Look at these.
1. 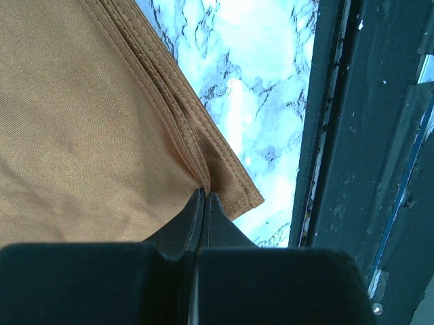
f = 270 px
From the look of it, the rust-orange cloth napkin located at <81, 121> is 5.2 inches from the camera.
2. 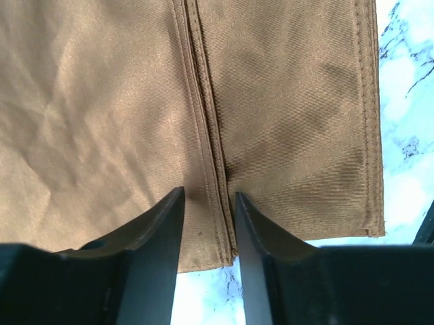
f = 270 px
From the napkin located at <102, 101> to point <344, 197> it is 5.6 inches.
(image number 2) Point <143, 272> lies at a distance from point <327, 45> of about 4.5 inches.
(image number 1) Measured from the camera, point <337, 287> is 1.2 inches away.
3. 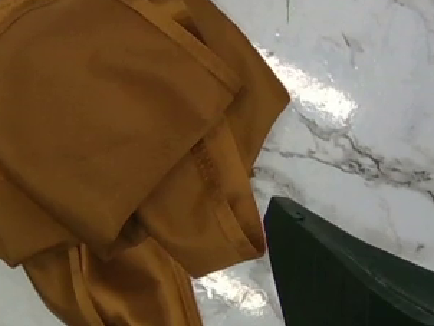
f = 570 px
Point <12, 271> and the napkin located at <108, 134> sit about 4.8 inches from each other.
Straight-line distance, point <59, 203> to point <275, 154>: 5.1 inches.
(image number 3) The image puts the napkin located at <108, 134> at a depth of 10.8 inches.
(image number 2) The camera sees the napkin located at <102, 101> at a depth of 6.0 inches.
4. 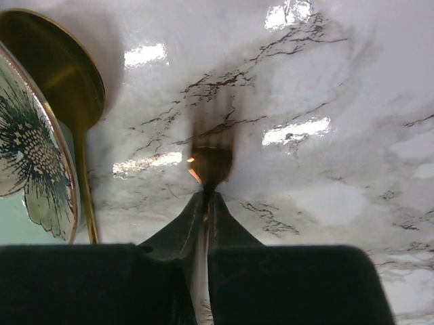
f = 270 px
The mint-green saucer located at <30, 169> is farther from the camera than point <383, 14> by 1.2 inches.
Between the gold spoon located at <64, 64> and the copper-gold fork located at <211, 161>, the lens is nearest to the gold spoon.
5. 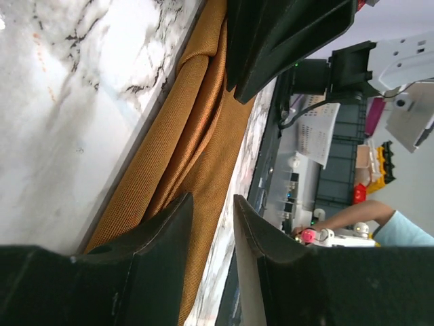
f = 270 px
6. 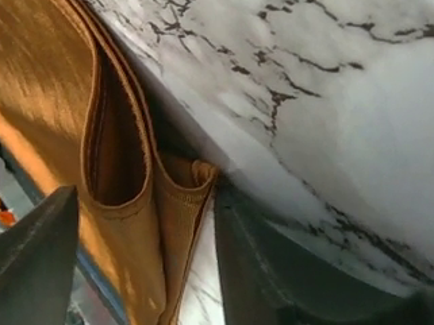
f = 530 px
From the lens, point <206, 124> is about 5.4 inches away.
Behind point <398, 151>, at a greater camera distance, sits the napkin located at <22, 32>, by 5.2 inches.
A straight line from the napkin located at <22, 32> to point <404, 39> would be 7.4 inches long.
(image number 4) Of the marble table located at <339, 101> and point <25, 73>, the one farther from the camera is the marble table located at <339, 101>.
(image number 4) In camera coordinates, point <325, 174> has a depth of 5.6 inches.
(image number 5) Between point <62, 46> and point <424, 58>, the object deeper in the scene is point <424, 58>.
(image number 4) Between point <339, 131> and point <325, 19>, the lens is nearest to point <325, 19>.
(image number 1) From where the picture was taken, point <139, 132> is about 5.4 inches away.
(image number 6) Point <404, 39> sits 2.9 inches from the camera.
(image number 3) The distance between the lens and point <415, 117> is 13.4 inches.
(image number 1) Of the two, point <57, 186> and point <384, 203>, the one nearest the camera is point <57, 186>.
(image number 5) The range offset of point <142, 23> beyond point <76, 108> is 0.9 inches.
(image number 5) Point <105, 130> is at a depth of 3.7 inches.
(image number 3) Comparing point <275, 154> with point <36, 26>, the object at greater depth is point <275, 154>.
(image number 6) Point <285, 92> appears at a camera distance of 4.0 inches.
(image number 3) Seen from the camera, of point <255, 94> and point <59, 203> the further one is point <255, 94>.
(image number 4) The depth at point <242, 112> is 5.0 inches.
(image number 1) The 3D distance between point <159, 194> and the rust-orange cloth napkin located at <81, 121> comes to 2.2 inches.
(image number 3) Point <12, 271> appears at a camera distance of 13.0 inches.
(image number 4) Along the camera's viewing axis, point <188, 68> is 4.7 inches out.
